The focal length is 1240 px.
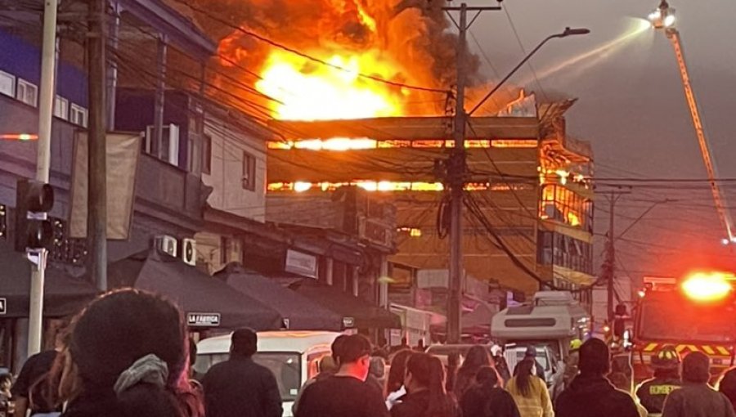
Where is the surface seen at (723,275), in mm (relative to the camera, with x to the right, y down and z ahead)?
(5953, 1117, 20828)

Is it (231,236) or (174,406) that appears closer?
(174,406)

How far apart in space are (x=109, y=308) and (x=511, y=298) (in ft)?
207

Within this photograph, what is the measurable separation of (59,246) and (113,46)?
3319mm

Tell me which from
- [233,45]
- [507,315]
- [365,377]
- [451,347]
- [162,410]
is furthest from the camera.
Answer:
[233,45]

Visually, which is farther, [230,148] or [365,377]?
[230,148]

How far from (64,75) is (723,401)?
53.8 feet

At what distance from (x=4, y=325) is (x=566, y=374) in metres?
9.03

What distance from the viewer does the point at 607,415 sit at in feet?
24.6

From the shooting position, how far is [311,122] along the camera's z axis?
7900 cm

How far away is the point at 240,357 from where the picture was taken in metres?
9.86

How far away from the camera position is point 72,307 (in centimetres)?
1538

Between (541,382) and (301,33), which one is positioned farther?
(301,33)

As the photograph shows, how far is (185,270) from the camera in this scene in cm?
1975

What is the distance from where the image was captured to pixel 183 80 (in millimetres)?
31469

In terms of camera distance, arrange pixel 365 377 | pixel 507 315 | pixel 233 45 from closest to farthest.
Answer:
1. pixel 365 377
2. pixel 507 315
3. pixel 233 45

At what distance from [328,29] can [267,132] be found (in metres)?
42.5

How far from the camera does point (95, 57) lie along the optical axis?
15.3m

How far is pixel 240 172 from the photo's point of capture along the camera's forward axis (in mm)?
31594

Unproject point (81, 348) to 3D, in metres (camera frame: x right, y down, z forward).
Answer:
(-0.79, 0.39, 3.42)

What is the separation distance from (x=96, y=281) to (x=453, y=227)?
1452cm

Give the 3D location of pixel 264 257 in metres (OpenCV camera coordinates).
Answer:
(-2.65, 1.25, 31.89)

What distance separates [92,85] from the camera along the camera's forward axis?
1532 cm
